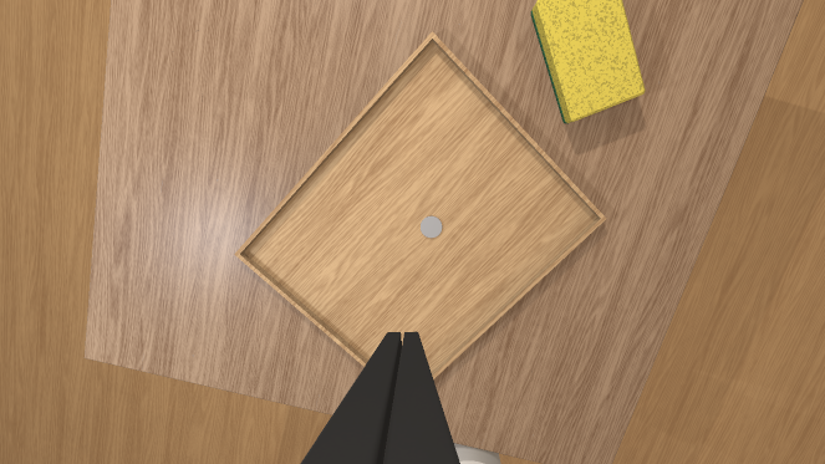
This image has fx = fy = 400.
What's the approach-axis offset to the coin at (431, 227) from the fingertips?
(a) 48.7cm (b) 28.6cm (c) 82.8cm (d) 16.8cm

b

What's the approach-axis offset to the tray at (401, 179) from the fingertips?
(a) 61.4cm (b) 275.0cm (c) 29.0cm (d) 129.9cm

c

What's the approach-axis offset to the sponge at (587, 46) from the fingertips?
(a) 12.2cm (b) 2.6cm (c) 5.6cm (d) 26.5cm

d

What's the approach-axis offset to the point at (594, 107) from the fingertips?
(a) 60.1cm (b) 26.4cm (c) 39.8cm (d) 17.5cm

b

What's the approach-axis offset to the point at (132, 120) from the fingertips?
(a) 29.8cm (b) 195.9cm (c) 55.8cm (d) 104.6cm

a

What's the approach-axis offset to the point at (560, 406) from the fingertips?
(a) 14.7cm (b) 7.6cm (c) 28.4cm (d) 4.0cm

c

